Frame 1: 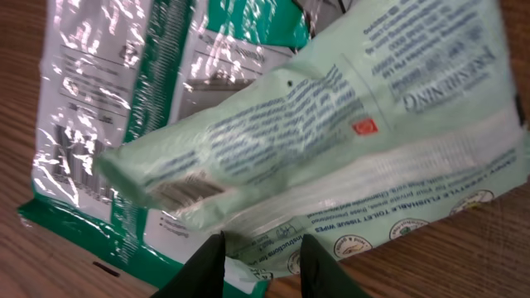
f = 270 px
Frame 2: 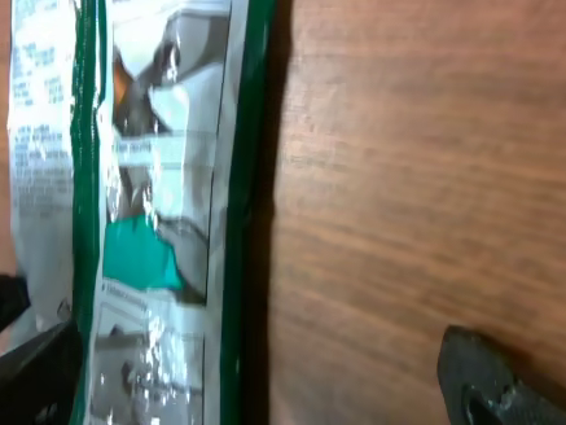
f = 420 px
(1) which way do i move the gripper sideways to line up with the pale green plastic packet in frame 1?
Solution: right
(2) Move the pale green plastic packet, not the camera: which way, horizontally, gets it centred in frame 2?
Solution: right
